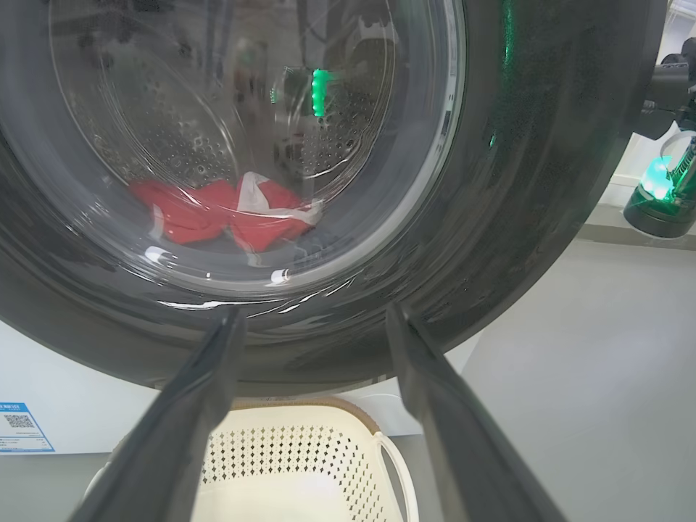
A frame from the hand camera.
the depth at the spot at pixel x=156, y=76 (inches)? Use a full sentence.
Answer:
The image puts the spot at pixel x=156, y=76 at a depth of 11.6 inches.
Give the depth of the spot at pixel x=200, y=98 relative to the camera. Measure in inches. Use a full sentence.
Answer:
From the viewpoint of this photo, the spot at pixel x=200, y=98 is 12.4 inches away.
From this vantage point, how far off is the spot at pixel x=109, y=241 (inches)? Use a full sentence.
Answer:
The estimated depth of the spot at pixel x=109, y=241 from the camera is 11.4 inches.
